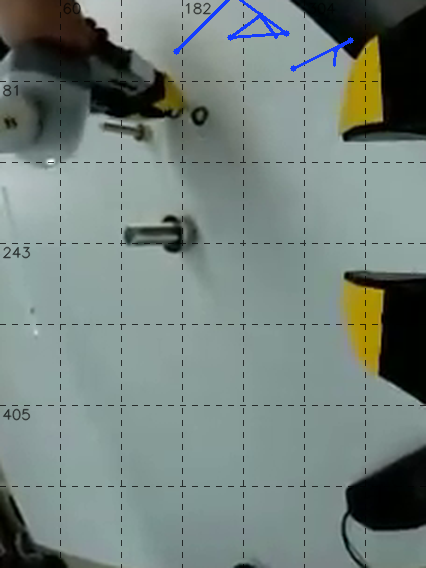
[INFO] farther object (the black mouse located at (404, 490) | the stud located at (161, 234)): The stud.
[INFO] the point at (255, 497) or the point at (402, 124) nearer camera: The point at (402, 124).
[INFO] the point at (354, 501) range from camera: 0.285 m.
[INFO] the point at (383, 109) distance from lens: 0.080 m.
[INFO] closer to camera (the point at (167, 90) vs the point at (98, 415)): The point at (167, 90).
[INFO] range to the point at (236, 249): 0.347 m.
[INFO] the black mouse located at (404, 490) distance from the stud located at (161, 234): 0.304 m.
